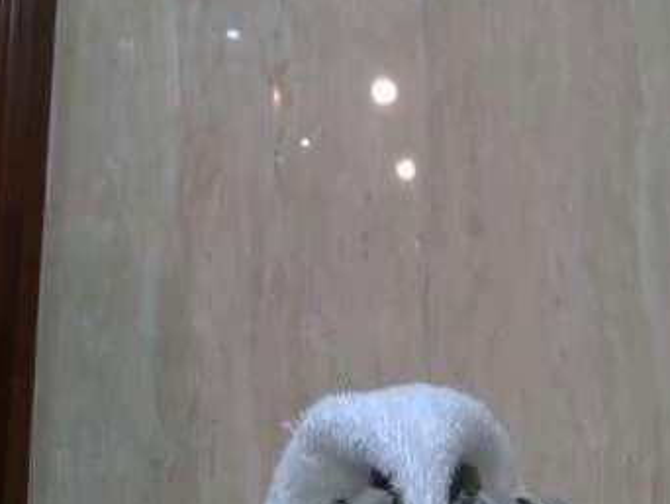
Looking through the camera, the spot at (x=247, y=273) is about 15.1 in away.
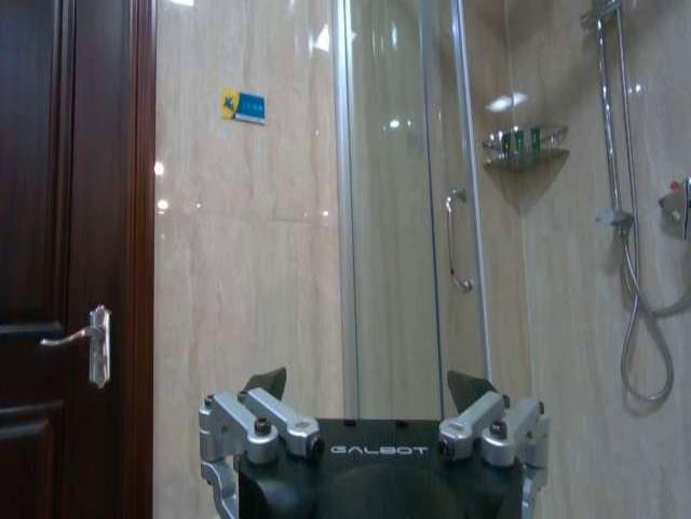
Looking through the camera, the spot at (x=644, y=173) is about 44.3 in away.
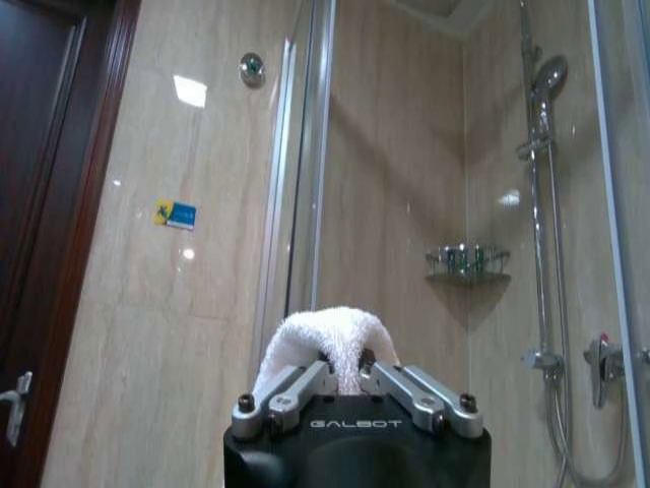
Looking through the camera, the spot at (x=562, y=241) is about 41.4 in away.
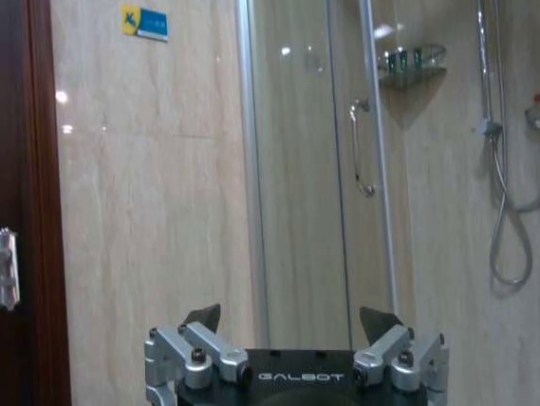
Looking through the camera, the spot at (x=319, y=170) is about 30.0 in away.
